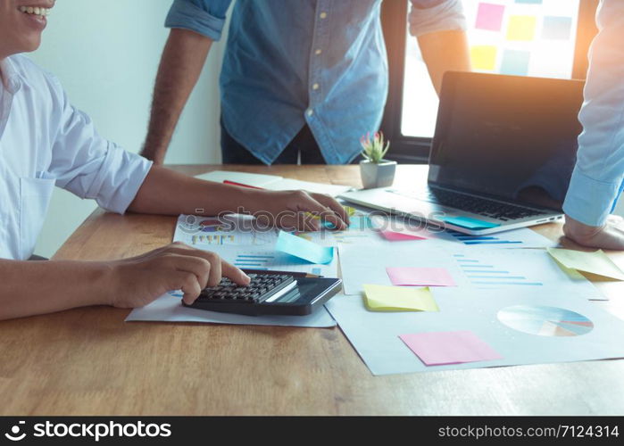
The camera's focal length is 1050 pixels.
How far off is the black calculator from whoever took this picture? Around 0.972 meters.
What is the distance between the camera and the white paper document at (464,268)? Around 1.095 meters.
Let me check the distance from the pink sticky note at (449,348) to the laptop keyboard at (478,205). Around 0.445 meters.
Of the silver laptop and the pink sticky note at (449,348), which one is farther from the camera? The silver laptop.
